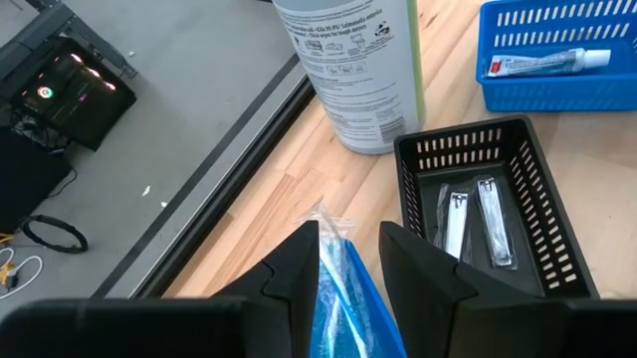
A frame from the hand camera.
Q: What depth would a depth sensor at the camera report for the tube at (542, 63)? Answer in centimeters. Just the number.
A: 32.4
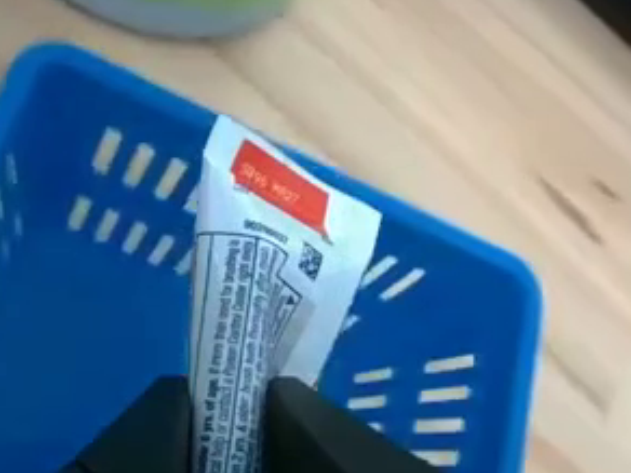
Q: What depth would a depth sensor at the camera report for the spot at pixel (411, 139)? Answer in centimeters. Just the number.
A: 23.3
